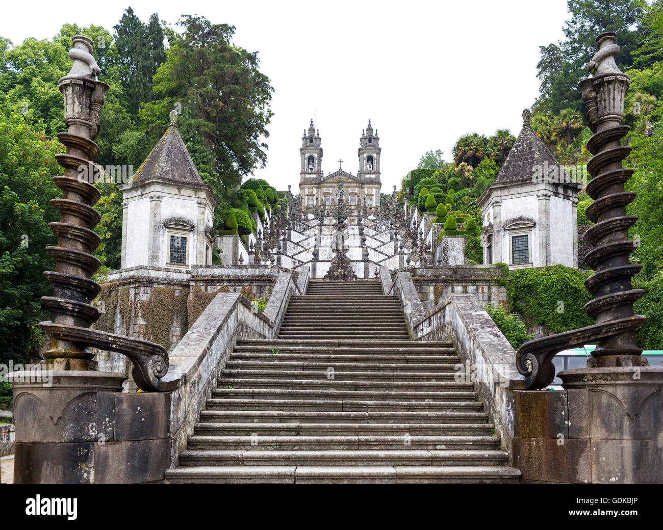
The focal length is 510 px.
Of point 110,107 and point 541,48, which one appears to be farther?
point 541,48

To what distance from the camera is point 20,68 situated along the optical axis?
1341 inches

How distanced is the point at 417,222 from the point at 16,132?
41448 millimetres

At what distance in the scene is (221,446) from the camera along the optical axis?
6.55 metres

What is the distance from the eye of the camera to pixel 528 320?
21031 mm

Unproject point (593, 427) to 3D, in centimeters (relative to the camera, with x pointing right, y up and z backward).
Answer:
(268, -167, -521)

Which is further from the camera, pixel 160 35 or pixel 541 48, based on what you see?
pixel 541 48

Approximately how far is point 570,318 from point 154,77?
31111 millimetres

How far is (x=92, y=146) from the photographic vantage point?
597 centimetres

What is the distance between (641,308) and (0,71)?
39504 millimetres

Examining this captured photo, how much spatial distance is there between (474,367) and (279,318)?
6203 millimetres

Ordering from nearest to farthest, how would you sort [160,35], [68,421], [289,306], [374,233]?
1. [68,421]
2. [289,306]
3. [160,35]
4. [374,233]

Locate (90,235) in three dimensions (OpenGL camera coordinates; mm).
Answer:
(-2701, 334, -5695)

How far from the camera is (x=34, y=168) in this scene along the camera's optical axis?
17.1 m

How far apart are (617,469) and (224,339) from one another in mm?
5923

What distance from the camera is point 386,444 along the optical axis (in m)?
6.60

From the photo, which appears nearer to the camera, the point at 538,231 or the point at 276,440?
the point at 276,440

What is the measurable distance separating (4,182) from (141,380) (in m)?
13.1

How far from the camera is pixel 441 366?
8750mm

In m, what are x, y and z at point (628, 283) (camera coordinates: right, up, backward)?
(3.25, -0.20, -5.56)

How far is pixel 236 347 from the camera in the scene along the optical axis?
9.42m

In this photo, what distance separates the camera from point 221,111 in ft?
109

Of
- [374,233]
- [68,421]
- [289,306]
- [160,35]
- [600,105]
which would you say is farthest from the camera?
[374,233]
